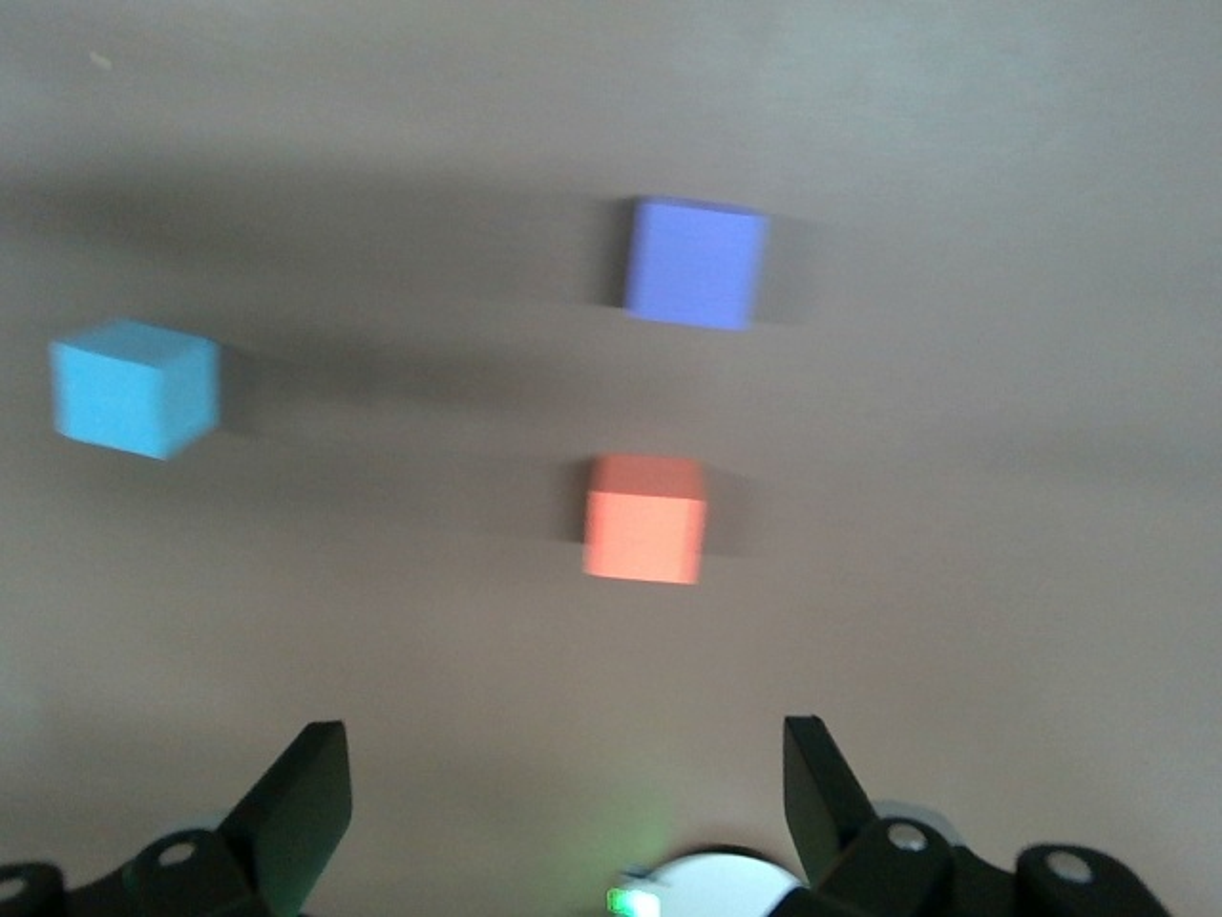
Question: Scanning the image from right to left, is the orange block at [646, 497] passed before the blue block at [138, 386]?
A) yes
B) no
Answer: A)

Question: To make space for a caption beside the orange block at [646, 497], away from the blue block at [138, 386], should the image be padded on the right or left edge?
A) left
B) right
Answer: B)

